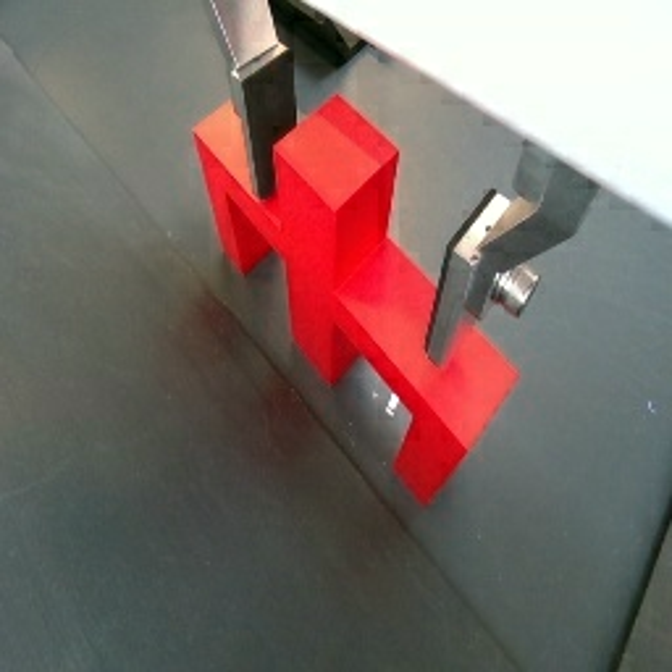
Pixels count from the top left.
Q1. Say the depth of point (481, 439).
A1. The z-distance from the camera to point (481, 439) is 0.205m.

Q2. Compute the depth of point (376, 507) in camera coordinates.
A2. The camera depth at point (376, 507) is 0.177m.

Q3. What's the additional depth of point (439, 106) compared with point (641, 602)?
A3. In this image, point (439, 106) is behind point (641, 602) by roughly 0.118m.

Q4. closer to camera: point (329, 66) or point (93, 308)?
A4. Between point (329, 66) and point (93, 308), the one closer to the camera is point (93, 308).

